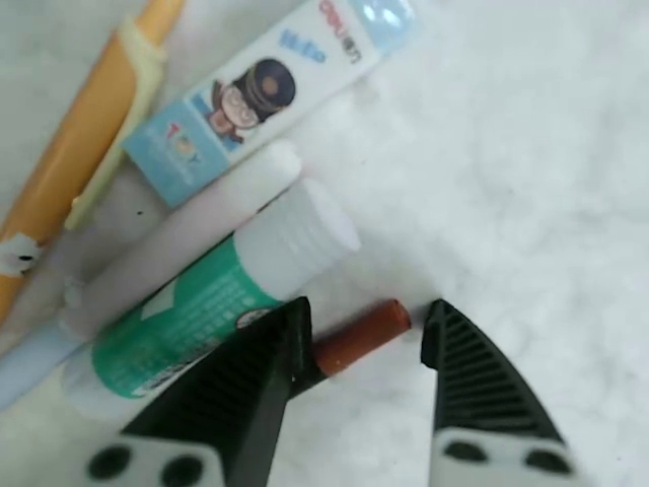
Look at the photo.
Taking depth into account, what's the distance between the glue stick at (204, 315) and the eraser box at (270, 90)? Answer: 5.6 cm
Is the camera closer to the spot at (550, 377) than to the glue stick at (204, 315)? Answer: No
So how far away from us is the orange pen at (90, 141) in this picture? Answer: 10.9 cm
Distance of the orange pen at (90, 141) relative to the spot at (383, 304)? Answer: 8.4 cm
